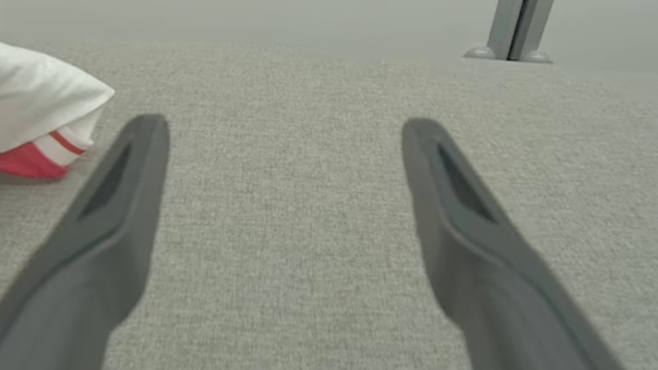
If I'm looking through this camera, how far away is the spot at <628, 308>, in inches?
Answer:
10.1 inches.
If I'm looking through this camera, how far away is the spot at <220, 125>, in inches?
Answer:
13.2 inches.
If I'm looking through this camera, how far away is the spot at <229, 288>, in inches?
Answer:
9.7 inches.
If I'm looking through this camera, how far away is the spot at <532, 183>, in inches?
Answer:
12.4 inches.
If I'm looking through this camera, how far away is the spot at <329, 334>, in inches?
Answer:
9.2 inches.
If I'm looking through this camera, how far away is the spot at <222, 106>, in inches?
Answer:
13.8 inches.
